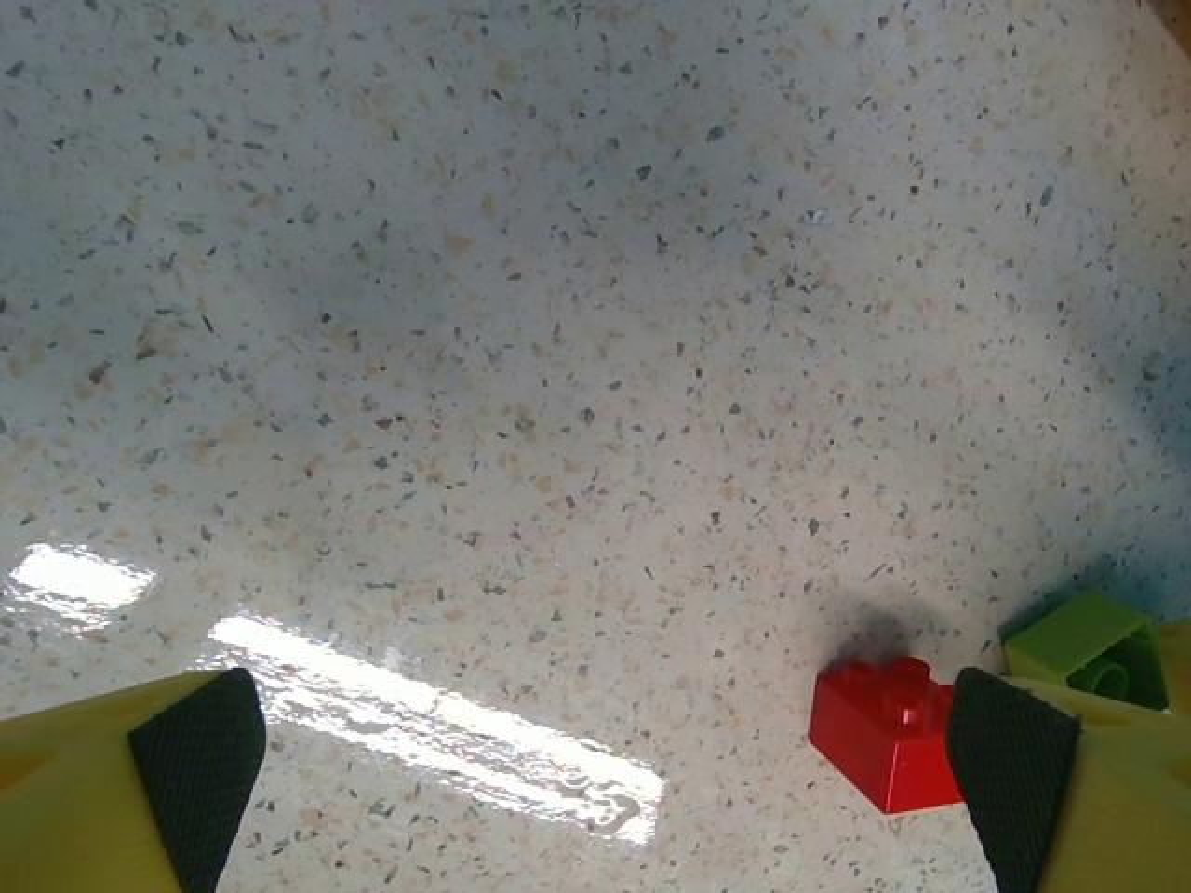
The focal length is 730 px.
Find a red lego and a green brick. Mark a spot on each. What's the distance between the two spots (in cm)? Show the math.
Red lego: at (879, 717), depth ≈ 17.1 cm
Green brick: at (1093, 646), depth ≈ 19.7 cm
Difference across the image ≈ 7.0 cm
Depth difference = 19.7 − 17.1 = 2.6 cm
Total distance = √(difference across the image² + depth difference²) = √(7.0² + 2.6²) = 7.5 cm
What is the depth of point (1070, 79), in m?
0.181
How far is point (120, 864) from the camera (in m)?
0.068
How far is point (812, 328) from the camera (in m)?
0.173
